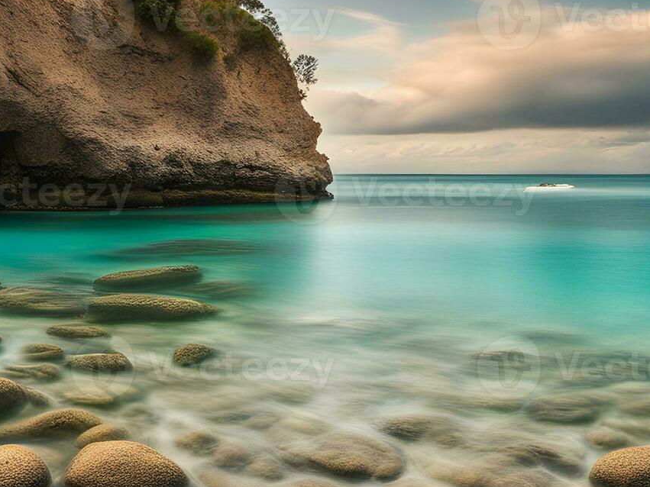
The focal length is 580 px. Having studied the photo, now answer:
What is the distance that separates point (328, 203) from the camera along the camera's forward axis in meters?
38.0

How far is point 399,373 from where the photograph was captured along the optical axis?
5.75 metres

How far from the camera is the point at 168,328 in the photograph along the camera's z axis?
21.7 feet

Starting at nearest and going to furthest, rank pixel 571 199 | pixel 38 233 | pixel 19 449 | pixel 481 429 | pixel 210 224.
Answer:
pixel 19 449 → pixel 481 429 → pixel 38 233 → pixel 210 224 → pixel 571 199

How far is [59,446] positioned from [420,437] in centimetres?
241

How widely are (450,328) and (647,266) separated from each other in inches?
354

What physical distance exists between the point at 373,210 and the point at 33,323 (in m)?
28.7

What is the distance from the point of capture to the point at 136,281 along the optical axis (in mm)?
8770

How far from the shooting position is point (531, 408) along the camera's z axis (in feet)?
15.9

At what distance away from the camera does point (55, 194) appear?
21709mm

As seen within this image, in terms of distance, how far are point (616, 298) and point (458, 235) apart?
10682mm

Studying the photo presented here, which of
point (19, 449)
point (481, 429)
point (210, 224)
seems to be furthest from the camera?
point (210, 224)

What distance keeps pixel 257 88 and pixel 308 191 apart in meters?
7.38

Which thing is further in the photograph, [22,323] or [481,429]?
[22,323]

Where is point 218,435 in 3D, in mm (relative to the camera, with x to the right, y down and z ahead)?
(-749, 1306, 3947)

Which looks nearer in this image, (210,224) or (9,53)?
(9,53)

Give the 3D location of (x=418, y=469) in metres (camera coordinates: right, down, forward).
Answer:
(0.55, 1.38, 3.72)

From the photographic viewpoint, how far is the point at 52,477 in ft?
10.3

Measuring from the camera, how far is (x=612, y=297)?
10.7 m

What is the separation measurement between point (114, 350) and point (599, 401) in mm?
4306

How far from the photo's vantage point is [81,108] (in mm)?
19597

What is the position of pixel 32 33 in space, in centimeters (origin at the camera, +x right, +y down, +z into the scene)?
(-994, -712, 1816)

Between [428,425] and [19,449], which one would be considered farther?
[428,425]
